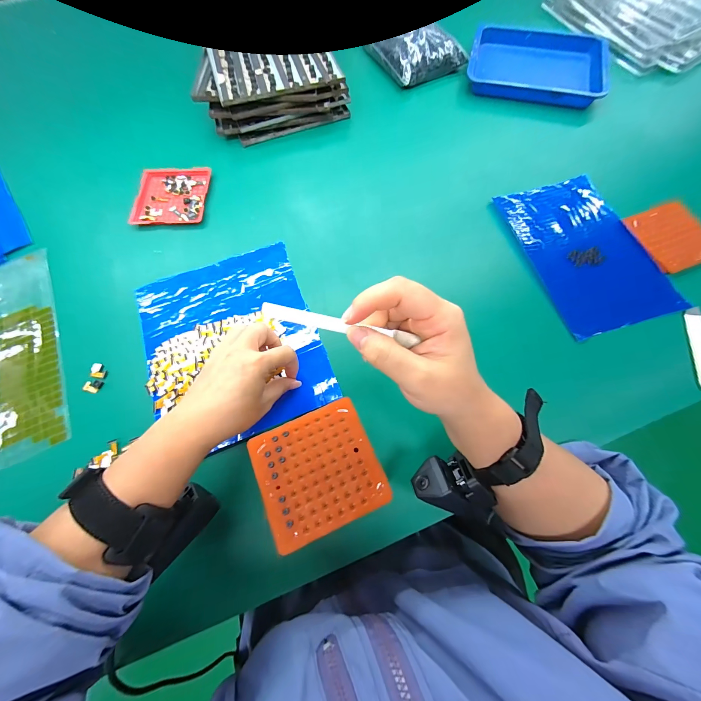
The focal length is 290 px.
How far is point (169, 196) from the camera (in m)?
0.42
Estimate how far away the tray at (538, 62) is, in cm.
49.7
